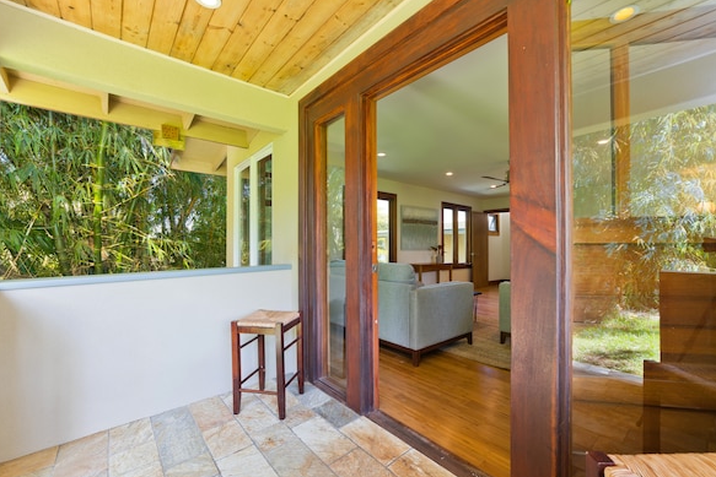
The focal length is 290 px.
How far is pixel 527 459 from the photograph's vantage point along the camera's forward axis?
103cm

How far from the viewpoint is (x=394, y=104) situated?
270cm

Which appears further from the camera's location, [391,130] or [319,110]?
[391,130]

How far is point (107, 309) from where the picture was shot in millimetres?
1787

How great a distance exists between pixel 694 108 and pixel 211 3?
2.13 meters

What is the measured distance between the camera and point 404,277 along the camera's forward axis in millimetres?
2840

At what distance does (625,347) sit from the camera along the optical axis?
3.32 ft

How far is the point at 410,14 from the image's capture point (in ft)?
5.11

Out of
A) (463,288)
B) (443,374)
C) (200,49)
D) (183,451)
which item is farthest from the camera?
(463,288)

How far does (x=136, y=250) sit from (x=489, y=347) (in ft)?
13.7

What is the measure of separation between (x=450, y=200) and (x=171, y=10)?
616 centimetres

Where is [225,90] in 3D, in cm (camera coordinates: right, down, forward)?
(-99, -111, 228)

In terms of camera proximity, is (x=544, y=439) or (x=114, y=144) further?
(x=114, y=144)

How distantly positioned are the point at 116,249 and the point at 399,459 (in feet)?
11.9

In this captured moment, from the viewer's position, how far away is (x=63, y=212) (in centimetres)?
293

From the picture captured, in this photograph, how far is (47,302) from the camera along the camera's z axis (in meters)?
1.64

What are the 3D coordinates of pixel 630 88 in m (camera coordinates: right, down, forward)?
(1.02, -0.56, 1.06)

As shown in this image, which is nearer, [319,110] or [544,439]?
[544,439]

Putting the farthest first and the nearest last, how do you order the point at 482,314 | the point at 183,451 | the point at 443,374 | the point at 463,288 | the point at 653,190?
the point at 482,314, the point at 463,288, the point at 443,374, the point at 183,451, the point at 653,190

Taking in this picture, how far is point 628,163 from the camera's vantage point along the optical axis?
102 cm

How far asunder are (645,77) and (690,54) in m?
0.13

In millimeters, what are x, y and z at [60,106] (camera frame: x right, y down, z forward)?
(-2449, -1093, 2567)

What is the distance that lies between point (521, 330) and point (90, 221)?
397 cm
